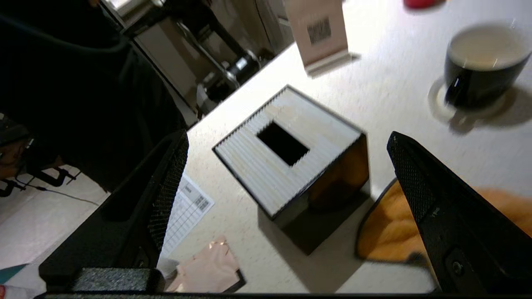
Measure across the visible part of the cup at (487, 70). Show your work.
Actual size ≈ 11.1 cm
Edges: (486, 24), (489, 105)
Size in the image = √((489 − 486)² + (105 − 24)²) = 81 px
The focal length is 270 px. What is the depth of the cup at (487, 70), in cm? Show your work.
Depth = focal length × actual size ÷ size in the image = 270 × 11.1 ÷ 81 = 37.0 cm
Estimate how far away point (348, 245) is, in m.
0.369
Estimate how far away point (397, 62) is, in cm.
50.8
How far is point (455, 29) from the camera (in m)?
0.503
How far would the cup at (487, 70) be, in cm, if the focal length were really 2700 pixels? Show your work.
Depth = focal length × actual size ÷ size in the image = 2700 × 11.1 ÷ 81 = 370.0 cm
